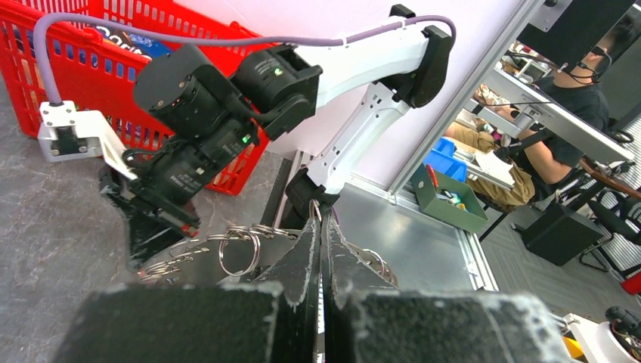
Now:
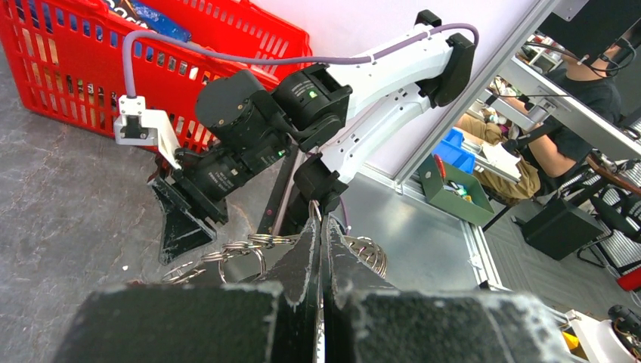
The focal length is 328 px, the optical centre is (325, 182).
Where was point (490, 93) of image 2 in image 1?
[477, 102]
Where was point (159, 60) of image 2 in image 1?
hidden
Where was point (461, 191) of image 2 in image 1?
[455, 200]
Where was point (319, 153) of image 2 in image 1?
[305, 169]
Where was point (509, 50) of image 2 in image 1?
[491, 59]
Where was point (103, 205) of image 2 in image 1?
[100, 225]
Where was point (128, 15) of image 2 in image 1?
[123, 42]
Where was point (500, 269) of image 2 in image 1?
[501, 276]
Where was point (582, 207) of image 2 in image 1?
[580, 212]
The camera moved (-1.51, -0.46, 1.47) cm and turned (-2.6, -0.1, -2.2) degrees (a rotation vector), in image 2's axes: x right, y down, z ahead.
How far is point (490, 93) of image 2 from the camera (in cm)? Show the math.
Same point in image 1: (477, 102)
Lens distortion: small
With the camera's turn undone = (477, 102) rotated by (2.6, 0.1, 2.2) degrees = (483, 92)
Shift in x = 483 - 490 = -7 px, too small to triangulate
Estimated depth: about 84.9 cm
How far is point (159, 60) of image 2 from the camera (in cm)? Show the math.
Same point in image 1: hidden, so can't triangulate
Estimated depth: about 47.8 cm
